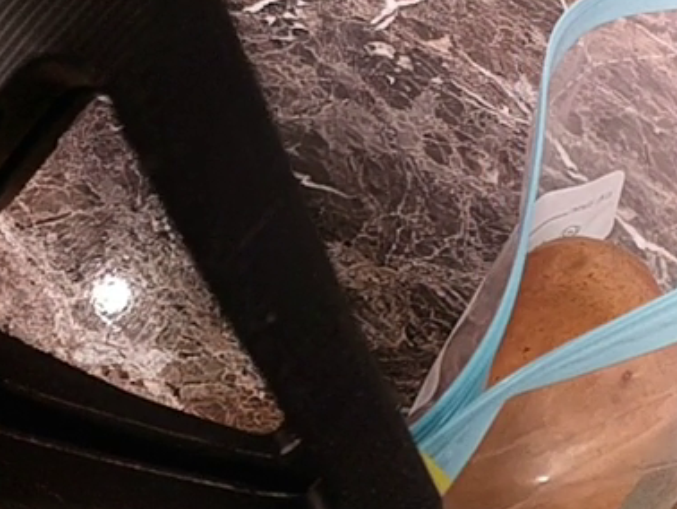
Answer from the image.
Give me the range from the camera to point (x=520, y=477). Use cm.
13.0 centimetres
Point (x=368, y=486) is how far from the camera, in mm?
61 millimetres
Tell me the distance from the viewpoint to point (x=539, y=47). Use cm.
34.0 centimetres
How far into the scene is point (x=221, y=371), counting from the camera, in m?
0.229 metres
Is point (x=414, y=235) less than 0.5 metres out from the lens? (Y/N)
Y
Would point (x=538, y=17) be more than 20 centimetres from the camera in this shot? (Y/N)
Y
